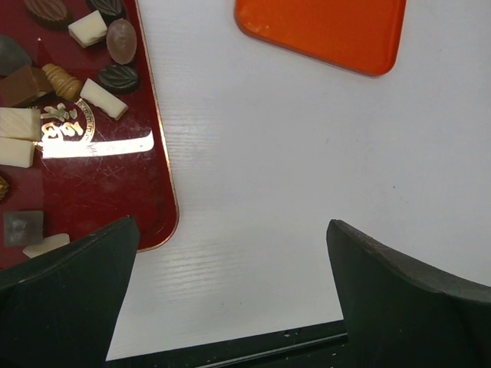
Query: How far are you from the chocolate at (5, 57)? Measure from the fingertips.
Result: roughly 234 mm
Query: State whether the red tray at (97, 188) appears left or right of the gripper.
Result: left
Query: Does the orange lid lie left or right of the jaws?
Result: right
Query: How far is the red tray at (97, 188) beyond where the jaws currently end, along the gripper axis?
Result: roughly 98 mm
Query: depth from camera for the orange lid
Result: roughly 352 mm
